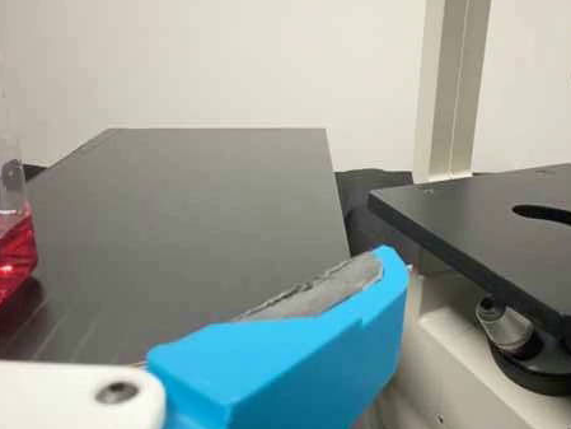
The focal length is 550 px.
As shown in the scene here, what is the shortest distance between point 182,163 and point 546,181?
0.31 m

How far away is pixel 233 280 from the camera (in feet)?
0.98

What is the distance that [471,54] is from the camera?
385 mm

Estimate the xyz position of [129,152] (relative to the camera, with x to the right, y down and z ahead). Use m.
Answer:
(-0.152, -0.061, 0.553)

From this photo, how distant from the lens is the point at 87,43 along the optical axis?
1.05m

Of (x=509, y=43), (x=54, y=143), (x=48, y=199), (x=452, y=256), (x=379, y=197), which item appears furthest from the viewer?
(x=54, y=143)

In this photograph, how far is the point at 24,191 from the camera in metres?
0.30

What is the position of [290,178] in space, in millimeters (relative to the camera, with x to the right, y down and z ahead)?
(4, -30, 464)

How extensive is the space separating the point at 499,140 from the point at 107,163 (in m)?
0.79

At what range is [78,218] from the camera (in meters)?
0.39

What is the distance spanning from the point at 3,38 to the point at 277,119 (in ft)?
1.71

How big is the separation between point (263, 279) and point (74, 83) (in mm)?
914

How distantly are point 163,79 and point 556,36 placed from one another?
0.73 meters

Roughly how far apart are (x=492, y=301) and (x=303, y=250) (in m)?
0.11

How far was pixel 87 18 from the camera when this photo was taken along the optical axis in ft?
3.37

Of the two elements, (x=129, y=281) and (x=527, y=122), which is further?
(x=527, y=122)

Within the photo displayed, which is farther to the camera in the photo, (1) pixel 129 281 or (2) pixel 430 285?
(2) pixel 430 285

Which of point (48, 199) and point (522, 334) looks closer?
point (522, 334)

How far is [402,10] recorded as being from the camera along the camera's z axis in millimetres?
998

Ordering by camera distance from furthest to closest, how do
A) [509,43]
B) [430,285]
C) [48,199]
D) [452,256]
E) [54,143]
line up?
[54,143] → [509,43] → [48,199] → [430,285] → [452,256]

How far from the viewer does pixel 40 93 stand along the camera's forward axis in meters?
1.09

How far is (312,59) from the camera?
1038 mm

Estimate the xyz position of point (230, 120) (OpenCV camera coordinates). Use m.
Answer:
(-0.107, -0.186, 1.090)
